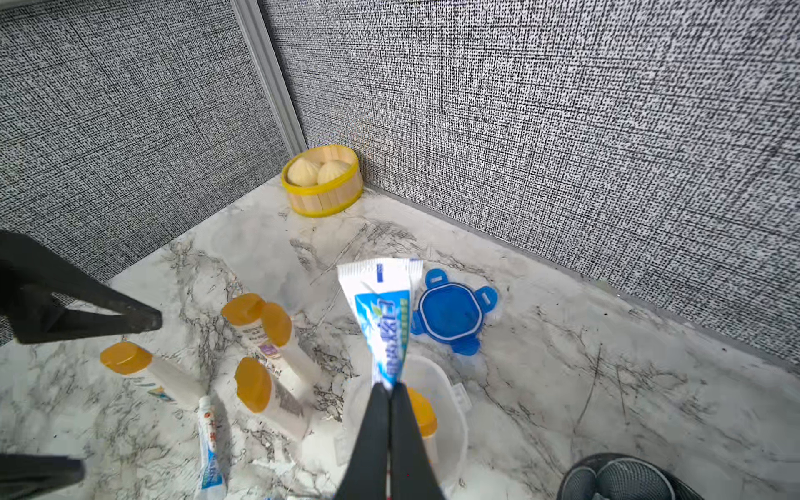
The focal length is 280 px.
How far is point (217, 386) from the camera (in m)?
0.362
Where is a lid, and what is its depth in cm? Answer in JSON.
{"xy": [126, 358], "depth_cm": 26.8}
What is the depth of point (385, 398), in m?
0.084
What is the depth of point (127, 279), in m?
0.530
